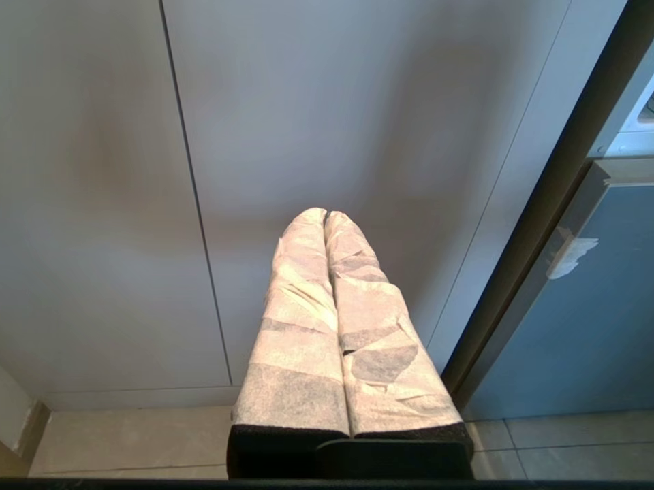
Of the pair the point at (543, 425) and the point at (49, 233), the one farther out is the point at (543, 425).
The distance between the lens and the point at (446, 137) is 25.0 inches.
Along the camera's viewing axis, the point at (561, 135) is 27.6 inches out.
